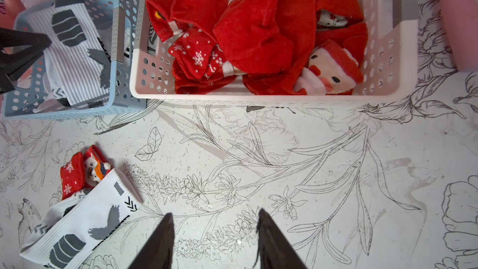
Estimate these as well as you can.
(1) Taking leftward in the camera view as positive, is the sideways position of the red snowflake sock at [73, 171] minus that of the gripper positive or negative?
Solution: positive
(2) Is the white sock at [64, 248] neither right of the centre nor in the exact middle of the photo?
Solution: yes
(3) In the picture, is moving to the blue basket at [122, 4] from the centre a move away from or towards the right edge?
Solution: away from
